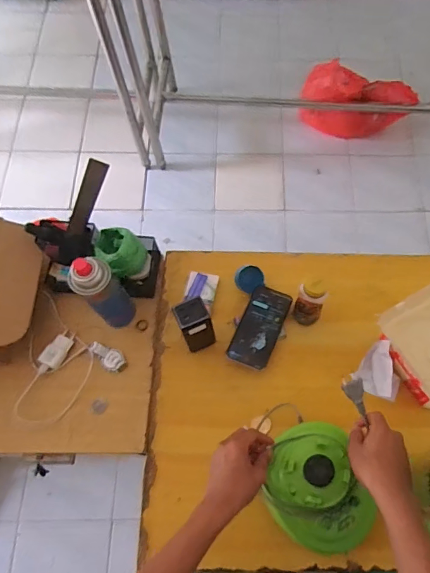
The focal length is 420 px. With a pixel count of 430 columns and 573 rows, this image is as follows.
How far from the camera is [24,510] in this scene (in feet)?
4.286

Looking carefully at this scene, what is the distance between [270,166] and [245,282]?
3.783 ft

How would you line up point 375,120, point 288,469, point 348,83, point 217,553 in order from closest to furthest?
point 288,469, point 217,553, point 348,83, point 375,120

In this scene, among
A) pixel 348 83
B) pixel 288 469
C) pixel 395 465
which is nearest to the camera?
pixel 395 465

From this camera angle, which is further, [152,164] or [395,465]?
[152,164]

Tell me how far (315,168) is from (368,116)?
0.301m

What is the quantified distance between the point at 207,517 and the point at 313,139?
5.588ft

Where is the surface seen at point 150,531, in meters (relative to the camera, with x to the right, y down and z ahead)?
(-0.105, 0.402, 0.665)

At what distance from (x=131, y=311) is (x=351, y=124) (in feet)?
4.634

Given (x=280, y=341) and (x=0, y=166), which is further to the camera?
(x=0, y=166)

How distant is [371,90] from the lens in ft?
5.593

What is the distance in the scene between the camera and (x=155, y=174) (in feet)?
6.043

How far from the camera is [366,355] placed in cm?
74.0

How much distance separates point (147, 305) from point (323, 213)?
1.060 meters

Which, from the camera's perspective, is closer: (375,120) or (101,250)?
(101,250)

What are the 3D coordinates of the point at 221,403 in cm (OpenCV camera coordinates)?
(1.2, 21.1, 74.1)

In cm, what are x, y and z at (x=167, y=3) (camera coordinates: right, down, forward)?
(-22.4, -143.7, 235.9)

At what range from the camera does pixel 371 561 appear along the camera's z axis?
0.610 m

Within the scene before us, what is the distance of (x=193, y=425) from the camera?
73.1 cm

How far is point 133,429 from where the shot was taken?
2.422ft

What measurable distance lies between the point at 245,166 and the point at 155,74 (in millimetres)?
559

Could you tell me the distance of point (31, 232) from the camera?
2.616ft

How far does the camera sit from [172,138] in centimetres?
206.1
